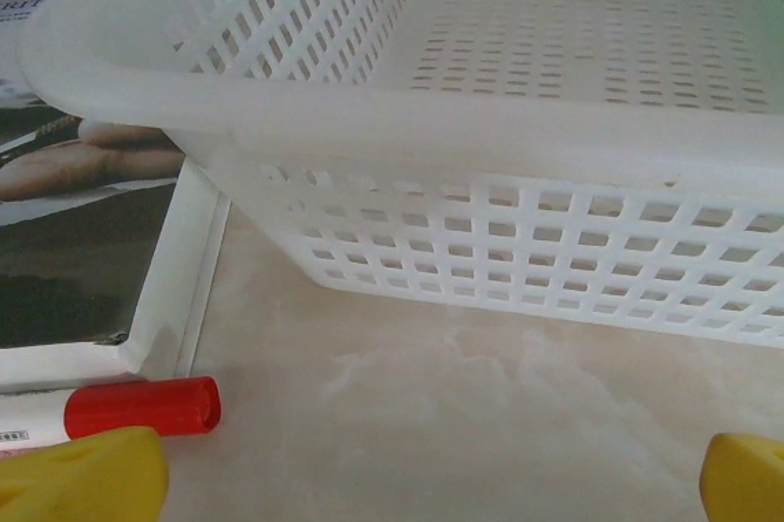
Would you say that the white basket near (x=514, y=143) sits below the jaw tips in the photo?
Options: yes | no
no

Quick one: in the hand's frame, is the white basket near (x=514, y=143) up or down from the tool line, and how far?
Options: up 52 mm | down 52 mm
up 52 mm

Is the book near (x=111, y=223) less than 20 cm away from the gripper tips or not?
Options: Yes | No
Yes

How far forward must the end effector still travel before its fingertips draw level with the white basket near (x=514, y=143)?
11 mm

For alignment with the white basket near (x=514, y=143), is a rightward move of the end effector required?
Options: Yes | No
Yes

